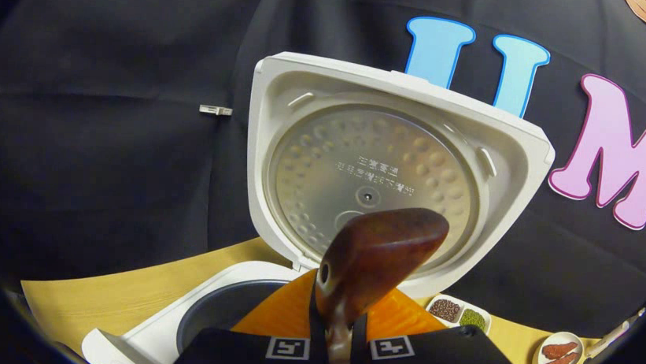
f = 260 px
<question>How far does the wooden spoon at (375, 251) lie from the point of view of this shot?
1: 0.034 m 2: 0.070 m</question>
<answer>2</answer>
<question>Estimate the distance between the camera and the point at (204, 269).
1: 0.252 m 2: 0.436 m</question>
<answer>2</answer>
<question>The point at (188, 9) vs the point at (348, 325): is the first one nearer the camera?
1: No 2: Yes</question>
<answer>1</answer>
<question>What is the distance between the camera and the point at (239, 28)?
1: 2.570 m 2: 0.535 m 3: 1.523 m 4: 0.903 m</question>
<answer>2</answer>
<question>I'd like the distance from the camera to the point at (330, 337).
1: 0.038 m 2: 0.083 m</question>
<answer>2</answer>
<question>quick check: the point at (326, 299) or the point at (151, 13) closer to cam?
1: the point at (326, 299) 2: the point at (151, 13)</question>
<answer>1</answer>
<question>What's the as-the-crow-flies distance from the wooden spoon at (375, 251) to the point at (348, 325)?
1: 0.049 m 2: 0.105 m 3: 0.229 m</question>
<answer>1</answer>
